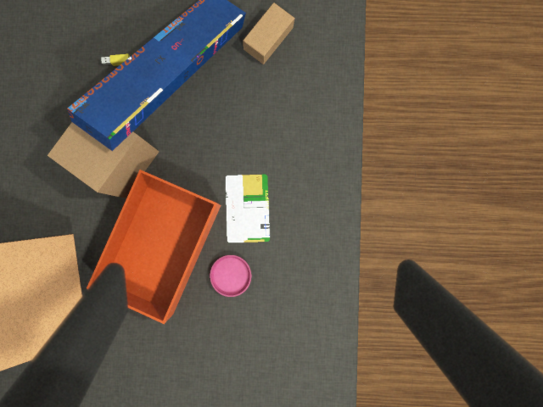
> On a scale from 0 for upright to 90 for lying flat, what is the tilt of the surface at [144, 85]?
66 deg
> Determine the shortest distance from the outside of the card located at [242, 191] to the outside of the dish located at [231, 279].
0.6 inches
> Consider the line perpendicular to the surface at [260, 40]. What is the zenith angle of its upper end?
0 deg
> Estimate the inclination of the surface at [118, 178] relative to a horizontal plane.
90 deg
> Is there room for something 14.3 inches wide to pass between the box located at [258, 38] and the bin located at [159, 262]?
nope
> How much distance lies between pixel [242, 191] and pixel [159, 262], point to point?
5.5 inches
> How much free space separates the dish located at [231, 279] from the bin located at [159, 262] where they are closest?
0.9 inches
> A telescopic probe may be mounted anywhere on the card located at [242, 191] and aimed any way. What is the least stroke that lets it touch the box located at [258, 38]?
5.7 inches
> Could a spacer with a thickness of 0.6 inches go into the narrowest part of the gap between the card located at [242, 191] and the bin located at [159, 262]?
nope
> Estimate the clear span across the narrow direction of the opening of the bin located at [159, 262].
3.7 inches
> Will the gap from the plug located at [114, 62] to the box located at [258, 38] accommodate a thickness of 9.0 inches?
nope
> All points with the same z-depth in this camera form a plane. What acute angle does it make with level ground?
4 deg
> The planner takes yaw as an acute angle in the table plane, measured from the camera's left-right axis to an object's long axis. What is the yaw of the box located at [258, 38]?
52 deg
